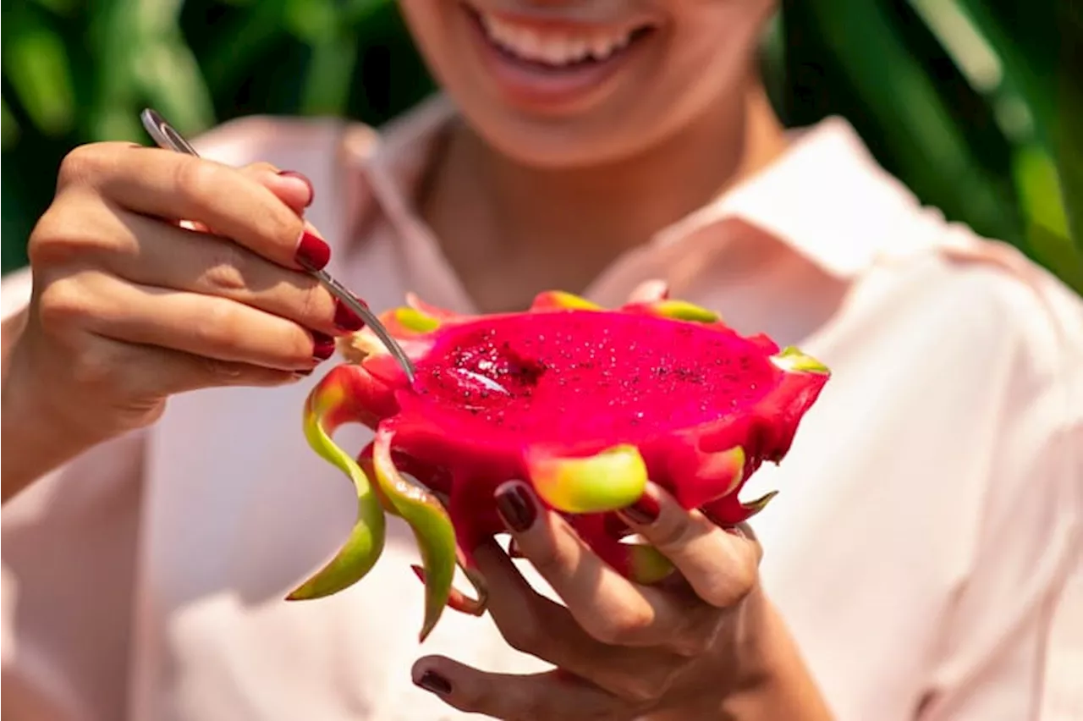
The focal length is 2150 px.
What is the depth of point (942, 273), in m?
0.80
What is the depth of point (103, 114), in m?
1.07
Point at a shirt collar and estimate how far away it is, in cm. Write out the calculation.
Position in the image: (773, 198)
Opposite edges: (344, 151), (934, 216)
Span in pixels = √((934 − 344)² + (216 − 151)²) = 594 px
Actual span ≈ 22.9 cm
Distance = focal length × actual span ÷ span in pixels = 2150 × 22.9 ÷ 594 = 82.9 cm
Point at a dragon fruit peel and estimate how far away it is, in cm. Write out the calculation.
Position in the image: (552, 426)
Opposite edges: (321, 456), (824, 382)
Span in pixels = √((824 − 321)² + (456 − 382)²) = 508 px
Actual span ≈ 13.8 cm
Distance = focal length × actual span ÷ span in pixels = 2150 × 13.8 ÷ 508 = 58.4 cm
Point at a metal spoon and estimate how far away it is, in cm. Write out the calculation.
Position in the image: (321, 275)
Opposite edges: (142, 112), (413, 364)
Span in pixels = √((413 − 142)² + (364 − 112)²) = 370 px
Actual span ≈ 10.3 cm
Distance = focal length × actual span ÷ span in pixels = 2150 × 10.3 ÷ 370 = 59.9 cm
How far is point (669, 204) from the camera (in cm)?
84.4
